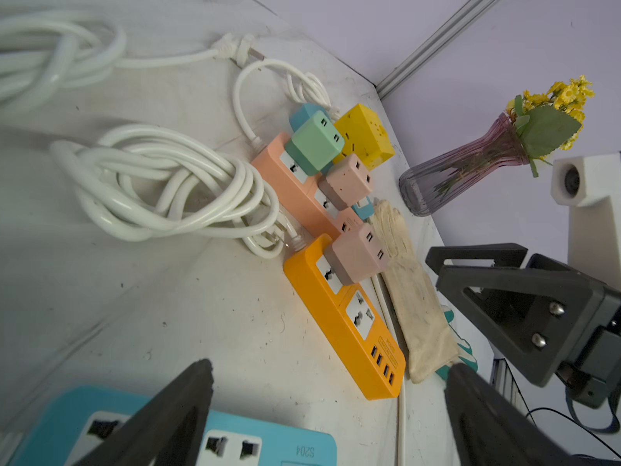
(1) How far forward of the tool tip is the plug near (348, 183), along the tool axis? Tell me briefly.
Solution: Something like 19.9 cm.
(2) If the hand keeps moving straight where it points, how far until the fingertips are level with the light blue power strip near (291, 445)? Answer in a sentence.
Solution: I'd say 2.4 cm.
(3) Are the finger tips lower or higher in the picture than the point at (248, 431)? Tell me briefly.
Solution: The finger tips are higher in the picture.
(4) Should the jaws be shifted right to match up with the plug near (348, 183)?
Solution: Yep
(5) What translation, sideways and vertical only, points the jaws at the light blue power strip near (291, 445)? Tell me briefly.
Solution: 2.5 cm left and 9.3 cm down, roughly.
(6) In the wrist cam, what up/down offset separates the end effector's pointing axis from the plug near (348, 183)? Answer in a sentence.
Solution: Jog 0.6 cm up.
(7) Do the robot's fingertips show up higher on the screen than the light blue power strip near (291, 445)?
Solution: Yep.
